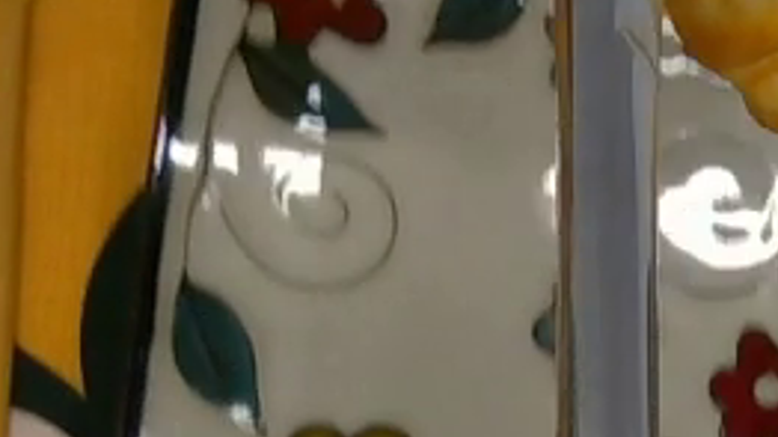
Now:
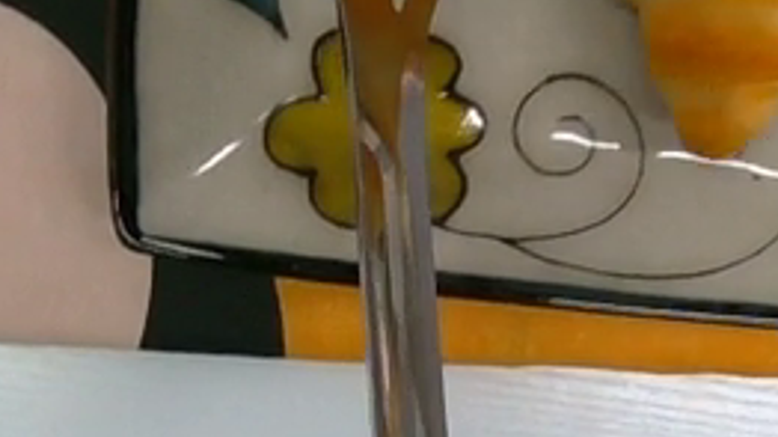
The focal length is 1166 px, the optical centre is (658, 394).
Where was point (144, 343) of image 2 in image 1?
out of view
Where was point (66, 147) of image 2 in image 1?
out of view
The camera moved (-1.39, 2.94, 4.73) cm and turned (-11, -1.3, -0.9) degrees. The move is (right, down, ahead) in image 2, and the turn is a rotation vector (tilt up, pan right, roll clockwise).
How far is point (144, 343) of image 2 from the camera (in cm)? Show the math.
Match in image 1: out of view, so can't triangulate
Depth: about 27.7 cm
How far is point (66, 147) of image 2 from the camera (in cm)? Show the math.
Match in image 1: out of view, so can't triangulate
Depth: about 25.9 cm
